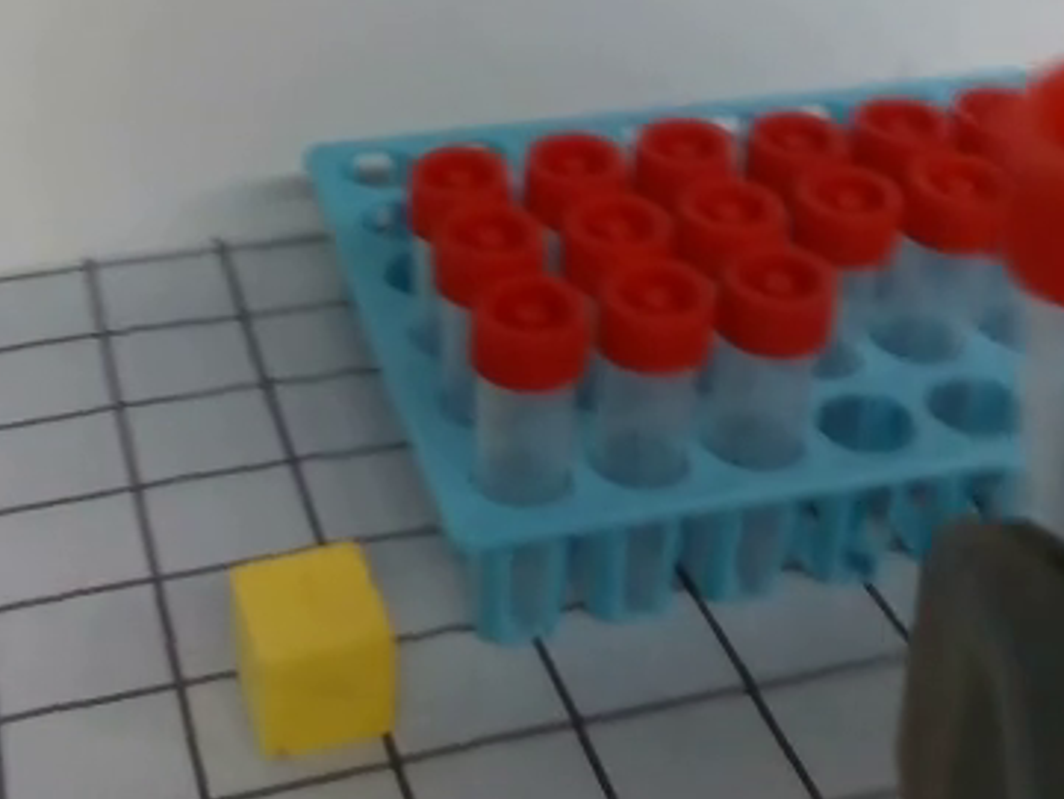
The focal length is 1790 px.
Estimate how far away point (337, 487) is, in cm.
57.3
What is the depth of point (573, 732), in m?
0.48
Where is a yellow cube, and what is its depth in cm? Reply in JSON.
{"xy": [313, 647], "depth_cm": 46.0}
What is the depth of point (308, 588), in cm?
47.8
